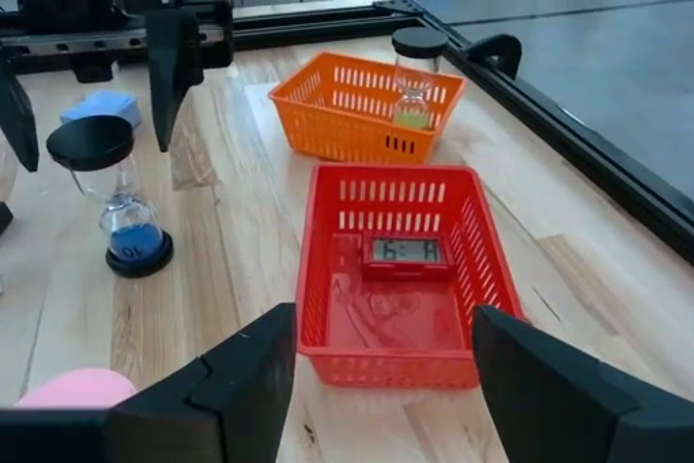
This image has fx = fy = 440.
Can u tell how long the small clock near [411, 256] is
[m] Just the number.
0.060

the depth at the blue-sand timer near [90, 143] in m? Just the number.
0.244

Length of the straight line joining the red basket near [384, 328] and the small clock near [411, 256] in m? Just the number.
0.057

